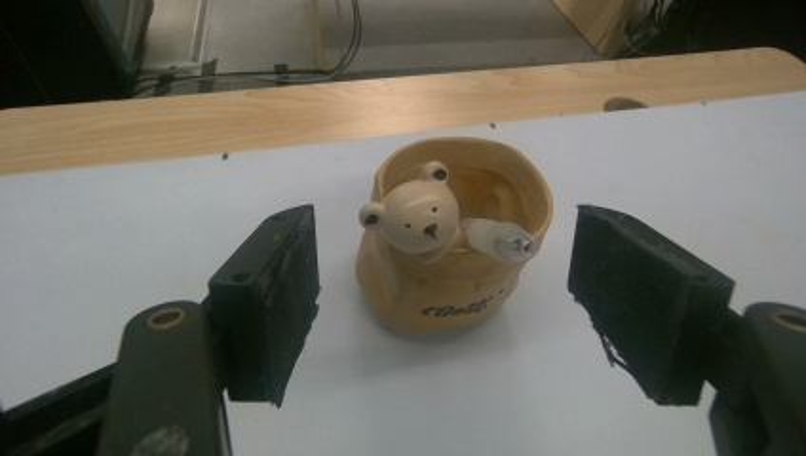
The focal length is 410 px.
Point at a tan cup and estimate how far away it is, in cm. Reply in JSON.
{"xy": [447, 285], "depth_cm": 17.4}
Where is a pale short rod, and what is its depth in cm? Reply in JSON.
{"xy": [498, 238], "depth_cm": 12.9}
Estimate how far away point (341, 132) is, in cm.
34.0
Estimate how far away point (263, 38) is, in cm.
160.3
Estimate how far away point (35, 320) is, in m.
0.21
